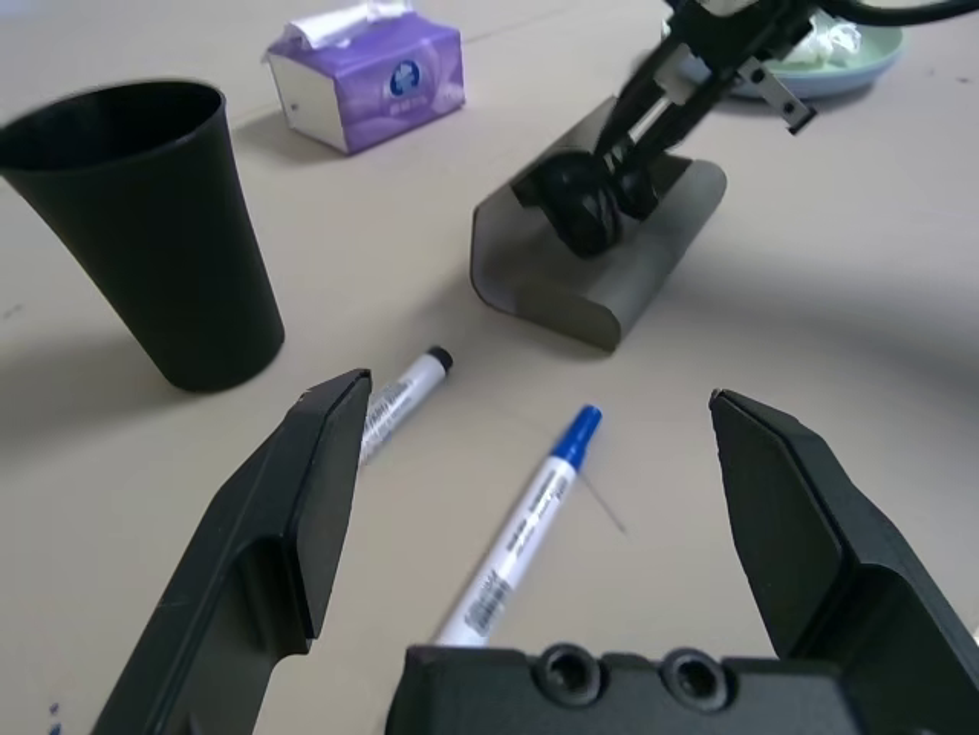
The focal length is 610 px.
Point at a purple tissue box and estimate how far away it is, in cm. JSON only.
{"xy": [361, 92], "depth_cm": 43.1}
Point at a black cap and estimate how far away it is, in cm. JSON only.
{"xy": [439, 352], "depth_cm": 28.3}
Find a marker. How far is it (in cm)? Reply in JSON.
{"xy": [474, 619], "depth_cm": 19.4}
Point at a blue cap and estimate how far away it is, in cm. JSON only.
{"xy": [572, 444], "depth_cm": 24.2}
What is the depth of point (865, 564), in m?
0.075
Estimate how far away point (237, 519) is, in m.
0.079
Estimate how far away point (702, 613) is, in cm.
20.3
